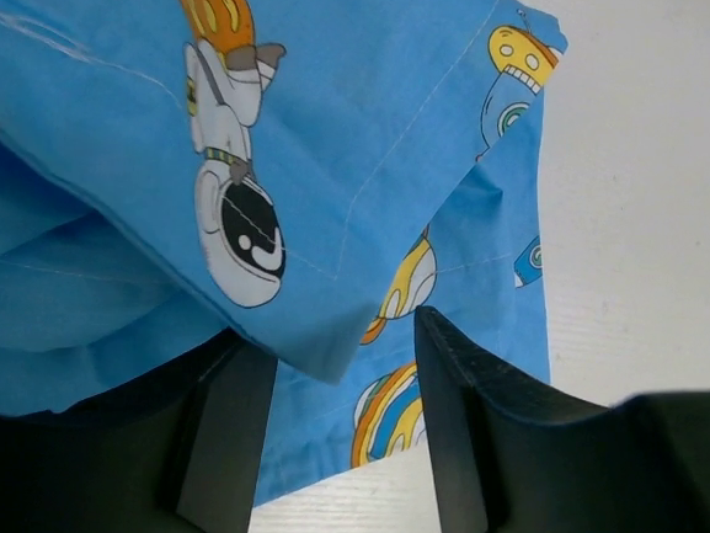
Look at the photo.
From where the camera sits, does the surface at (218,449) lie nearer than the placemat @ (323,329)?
yes
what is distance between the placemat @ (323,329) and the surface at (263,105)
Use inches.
Close to 2.4 inches.
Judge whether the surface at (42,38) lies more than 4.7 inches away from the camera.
no
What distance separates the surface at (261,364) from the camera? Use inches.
4.9 inches from the camera.
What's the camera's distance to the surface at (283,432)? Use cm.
It's roughly 18.3 centimetres from the lens.
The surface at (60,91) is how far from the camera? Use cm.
7.3 centimetres, roughly.
